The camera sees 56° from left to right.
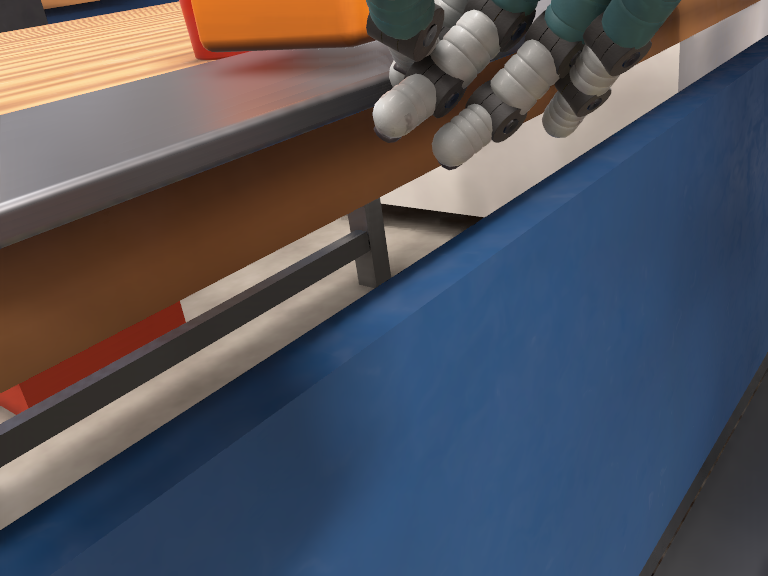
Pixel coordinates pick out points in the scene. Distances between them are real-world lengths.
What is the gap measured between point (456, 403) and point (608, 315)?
229mm

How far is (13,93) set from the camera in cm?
43.2

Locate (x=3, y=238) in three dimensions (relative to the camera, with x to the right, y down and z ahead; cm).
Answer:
(-8.4, -1.1, 16.1)

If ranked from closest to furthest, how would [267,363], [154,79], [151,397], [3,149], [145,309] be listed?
1. [3,149]
2. [145,309]
3. [154,79]
4. [267,363]
5. [151,397]

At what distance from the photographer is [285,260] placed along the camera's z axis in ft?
7.975

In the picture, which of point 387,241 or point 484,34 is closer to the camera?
point 484,34

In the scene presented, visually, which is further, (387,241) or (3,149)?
(387,241)

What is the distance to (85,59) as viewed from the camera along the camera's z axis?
1.891 feet

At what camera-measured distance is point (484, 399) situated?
0.471 m

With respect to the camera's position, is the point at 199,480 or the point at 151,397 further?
the point at 151,397

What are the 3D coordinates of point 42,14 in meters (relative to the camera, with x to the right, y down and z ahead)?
(-1.140, -0.913, 2.432)

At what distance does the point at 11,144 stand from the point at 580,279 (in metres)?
0.427

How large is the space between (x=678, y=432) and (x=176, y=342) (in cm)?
111.4

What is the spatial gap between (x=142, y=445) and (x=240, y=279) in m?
2.054

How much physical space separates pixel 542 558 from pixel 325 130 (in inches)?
17.49

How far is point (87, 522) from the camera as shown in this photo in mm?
274

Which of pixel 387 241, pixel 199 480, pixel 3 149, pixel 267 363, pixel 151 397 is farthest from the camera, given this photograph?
pixel 387 241

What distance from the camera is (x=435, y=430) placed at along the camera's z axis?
1.415ft

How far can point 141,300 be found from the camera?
0.778ft

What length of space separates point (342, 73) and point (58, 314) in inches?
5.03

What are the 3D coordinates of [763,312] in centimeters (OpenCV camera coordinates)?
(57.8, 3.7, 111.0)

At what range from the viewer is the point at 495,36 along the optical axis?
221 millimetres

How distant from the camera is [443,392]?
0.431 meters
